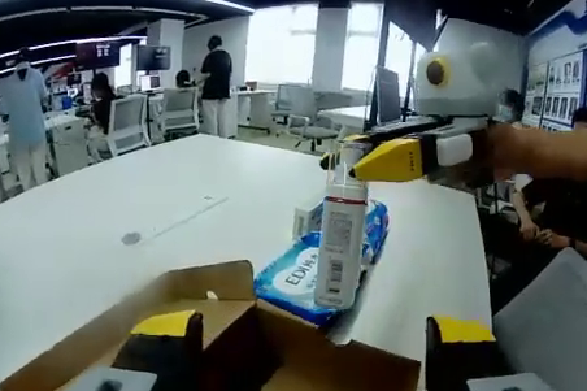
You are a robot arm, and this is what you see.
Measured side to side, is the white bottle at [344, 205] larger than 2 inches?
A. Yes
B. No
B
the depth at the white bottle at [344, 205]?
A. 14.4 inches
B. 6.9 inches
B
